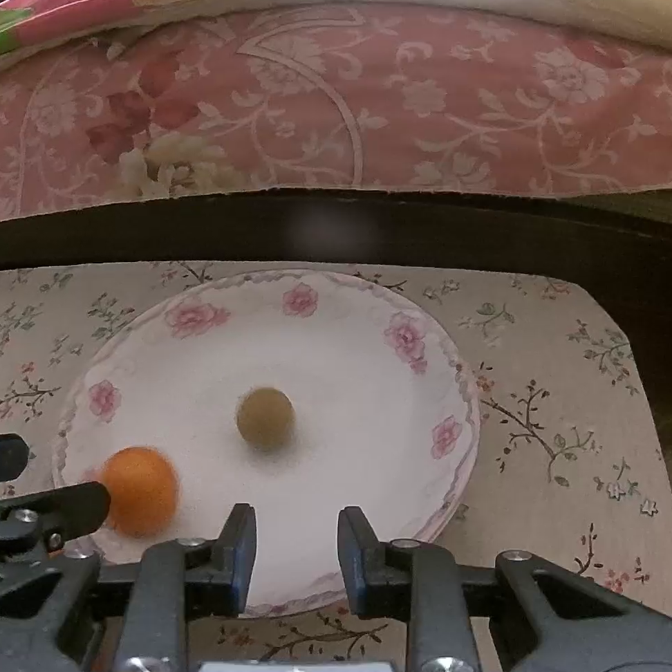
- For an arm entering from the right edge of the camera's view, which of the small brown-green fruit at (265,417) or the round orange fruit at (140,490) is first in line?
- The small brown-green fruit
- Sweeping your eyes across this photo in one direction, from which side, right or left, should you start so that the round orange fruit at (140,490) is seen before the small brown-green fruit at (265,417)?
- Left
